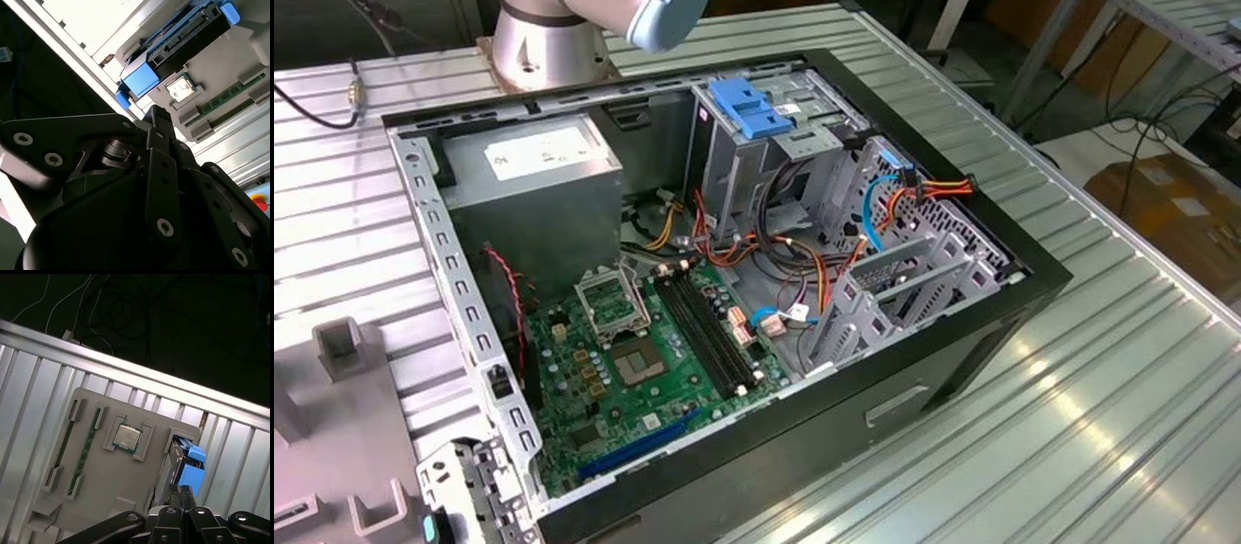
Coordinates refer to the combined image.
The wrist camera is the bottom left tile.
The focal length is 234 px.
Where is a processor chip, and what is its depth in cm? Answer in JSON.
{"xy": [127, 436], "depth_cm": 35.1}
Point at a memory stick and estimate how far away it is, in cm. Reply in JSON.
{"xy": [82, 458], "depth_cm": 34.7}
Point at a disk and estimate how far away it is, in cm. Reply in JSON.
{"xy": [191, 467], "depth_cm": 21.3}
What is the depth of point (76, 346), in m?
0.372
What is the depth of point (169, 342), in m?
1.208
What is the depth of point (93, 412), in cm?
35.5
